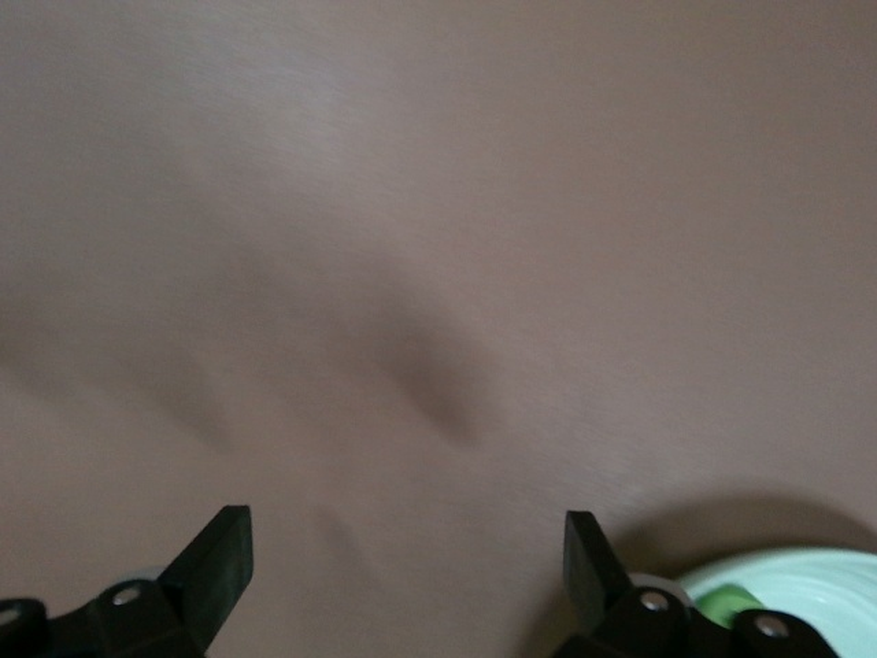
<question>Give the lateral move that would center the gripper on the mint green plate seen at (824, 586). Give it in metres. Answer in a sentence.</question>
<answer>For the fingers to line up with the mint green plate seen at (824, 586), the hand should shift 0.161 metres to the right.</answer>
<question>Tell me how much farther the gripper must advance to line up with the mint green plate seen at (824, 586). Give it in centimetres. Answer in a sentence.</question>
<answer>Along the gripper's pointing direction, the mint green plate seen at (824, 586) lies ahead of the fingertips by 4.1 centimetres.</answer>
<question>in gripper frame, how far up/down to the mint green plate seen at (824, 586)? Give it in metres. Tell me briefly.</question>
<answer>Move the gripper 0.041 metres down.</answer>
